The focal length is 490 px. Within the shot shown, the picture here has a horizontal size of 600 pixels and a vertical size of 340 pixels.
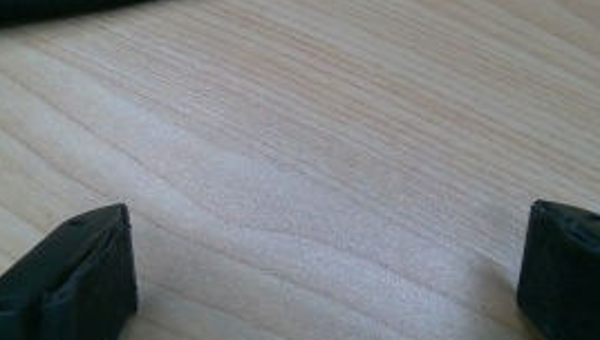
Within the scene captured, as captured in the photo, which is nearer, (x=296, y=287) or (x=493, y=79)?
(x=296, y=287)

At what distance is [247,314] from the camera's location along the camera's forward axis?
0.325 feet

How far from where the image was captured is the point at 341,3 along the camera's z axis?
0.487 ft

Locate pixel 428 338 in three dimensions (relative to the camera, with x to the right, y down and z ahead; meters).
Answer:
(0.026, 0.034, 0.098)

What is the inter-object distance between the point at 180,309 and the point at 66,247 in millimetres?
36

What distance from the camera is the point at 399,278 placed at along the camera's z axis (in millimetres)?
104

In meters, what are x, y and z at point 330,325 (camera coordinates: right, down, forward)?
(0.006, 0.032, 0.099)

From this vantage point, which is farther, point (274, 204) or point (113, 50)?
point (113, 50)

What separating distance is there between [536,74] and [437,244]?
0.199 ft

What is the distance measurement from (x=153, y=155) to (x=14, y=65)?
0.05 m

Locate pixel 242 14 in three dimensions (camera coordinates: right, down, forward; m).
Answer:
(-0.017, -0.046, 0.145)

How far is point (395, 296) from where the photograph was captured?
0.335 feet

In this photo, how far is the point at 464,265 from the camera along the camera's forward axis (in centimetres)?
10.7

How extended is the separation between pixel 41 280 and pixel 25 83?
89 mm

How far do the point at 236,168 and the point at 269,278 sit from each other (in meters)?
0.03

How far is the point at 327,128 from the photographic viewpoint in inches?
4.89

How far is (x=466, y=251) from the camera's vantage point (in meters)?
0.11

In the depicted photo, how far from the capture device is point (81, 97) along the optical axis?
5.01 inches

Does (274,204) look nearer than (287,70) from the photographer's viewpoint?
Yes

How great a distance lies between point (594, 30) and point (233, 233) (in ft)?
0.39

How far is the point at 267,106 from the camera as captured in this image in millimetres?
127
